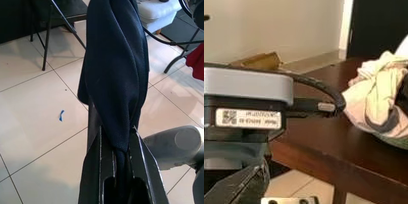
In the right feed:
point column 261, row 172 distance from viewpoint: 107 mm.
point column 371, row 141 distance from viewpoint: 841 mm.
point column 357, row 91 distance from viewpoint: 772 mm.
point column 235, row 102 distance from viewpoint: 218 mm.
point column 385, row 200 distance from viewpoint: 740 mm.
